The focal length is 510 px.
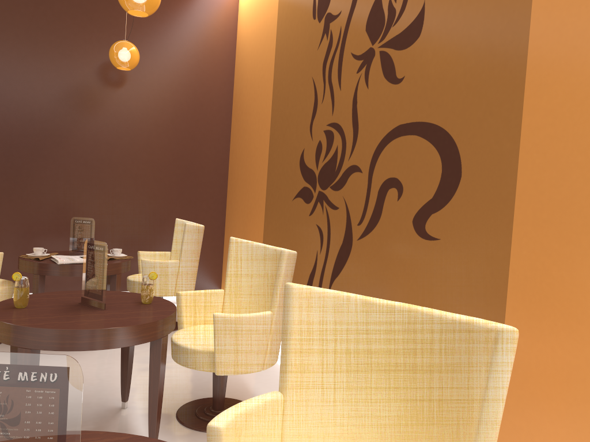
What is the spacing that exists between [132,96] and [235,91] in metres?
1.19

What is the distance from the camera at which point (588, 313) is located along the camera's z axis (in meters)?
1.68

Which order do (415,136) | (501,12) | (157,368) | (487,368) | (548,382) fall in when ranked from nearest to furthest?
1. (487,368)
2. (548,382)
3. (501,12)
4. (157,368)
5. (415,136)

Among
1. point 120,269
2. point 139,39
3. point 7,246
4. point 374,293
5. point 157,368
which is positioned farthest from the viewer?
point 139,39

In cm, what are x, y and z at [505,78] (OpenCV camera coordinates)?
(85, -58, 208)

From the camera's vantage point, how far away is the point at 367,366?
1.62 metres

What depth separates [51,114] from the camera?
5.44 m

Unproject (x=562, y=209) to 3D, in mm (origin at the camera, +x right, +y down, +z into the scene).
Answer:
(938, -39, 1794)

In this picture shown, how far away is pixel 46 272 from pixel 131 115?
2.49 m

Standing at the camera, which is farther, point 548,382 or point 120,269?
point 120,269

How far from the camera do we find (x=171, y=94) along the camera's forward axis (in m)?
5.96

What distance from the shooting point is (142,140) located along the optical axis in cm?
586

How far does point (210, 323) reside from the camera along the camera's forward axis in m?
3.24

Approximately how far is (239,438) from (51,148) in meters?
4.90

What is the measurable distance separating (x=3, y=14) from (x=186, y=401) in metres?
4.42

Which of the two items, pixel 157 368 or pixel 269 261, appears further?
pixel 269 261

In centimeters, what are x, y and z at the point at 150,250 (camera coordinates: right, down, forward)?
(-170, 35, 598)

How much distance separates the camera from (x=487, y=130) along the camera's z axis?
2157 millimetres

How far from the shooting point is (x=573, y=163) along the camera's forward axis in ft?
5.77

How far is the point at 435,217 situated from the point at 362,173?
2.60 ft

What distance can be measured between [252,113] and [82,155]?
75.9 inches

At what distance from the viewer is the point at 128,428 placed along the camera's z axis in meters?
2.75
